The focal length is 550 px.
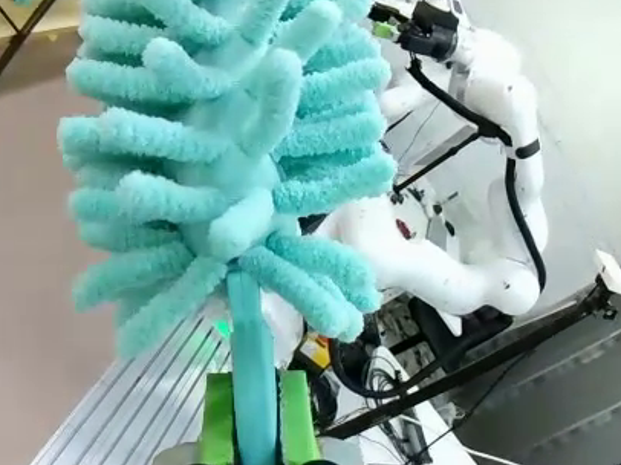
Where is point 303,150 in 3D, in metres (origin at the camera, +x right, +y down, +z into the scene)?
(-0.001, -0.019, 0.126)

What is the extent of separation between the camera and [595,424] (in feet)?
9.245

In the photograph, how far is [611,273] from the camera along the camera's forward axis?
0.574 meters

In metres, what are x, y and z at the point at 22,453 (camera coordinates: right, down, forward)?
(-0.299, 0.229, 0.492)

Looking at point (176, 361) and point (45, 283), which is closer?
point (45, 283)

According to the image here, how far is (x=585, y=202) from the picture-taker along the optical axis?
3.583 m

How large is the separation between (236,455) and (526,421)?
3.638 meters

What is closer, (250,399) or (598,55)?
(250,399)

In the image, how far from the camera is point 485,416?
11.711 feet

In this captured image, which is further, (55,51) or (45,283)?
(55,51)

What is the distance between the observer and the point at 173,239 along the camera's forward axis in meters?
0.114

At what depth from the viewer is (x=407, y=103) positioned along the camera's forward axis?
203.1cm

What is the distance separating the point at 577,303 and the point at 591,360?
3.170 m

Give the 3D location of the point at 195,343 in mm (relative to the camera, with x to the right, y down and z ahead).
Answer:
(-189, 182, 885)

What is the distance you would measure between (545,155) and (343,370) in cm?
290.2

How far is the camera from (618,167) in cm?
342.4

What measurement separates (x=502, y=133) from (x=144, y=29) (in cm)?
93.1

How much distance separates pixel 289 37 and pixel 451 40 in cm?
86.7

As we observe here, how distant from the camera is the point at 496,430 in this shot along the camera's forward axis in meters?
3.388

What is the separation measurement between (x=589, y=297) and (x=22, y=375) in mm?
658

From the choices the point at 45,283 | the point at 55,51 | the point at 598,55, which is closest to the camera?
the point at 45,283

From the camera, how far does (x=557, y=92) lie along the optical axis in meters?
3.321

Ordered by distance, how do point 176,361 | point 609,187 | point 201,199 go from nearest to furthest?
point 201,199
point 176,361
point 609,187
